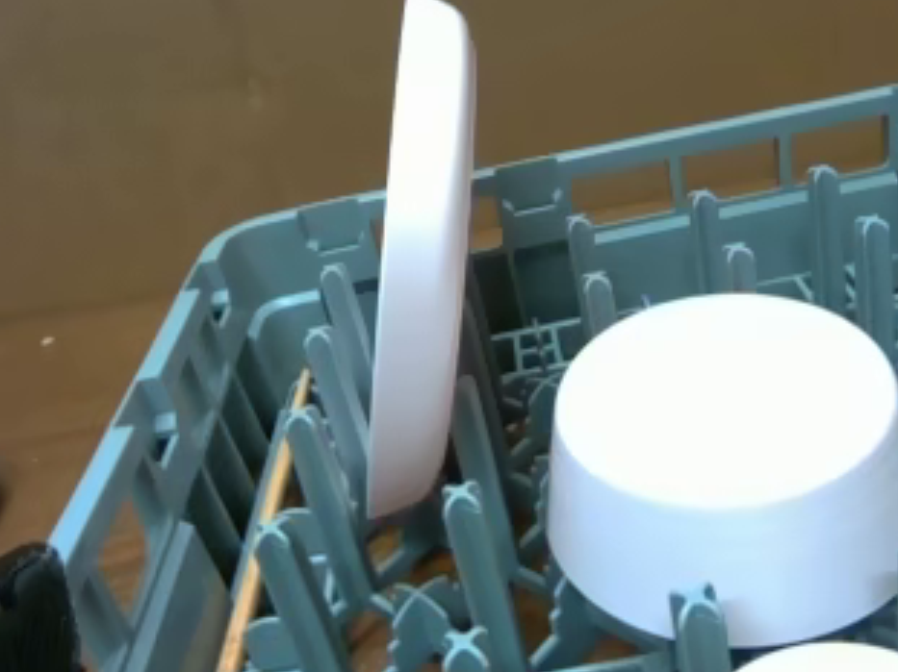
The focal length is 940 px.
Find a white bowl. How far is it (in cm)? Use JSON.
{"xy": [740, 477], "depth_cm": 24.1}
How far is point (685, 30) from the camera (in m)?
0.588
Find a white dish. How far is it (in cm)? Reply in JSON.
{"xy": [431, 111], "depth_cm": 25.9}
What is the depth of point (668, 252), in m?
0.453
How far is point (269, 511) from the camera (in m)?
0.367
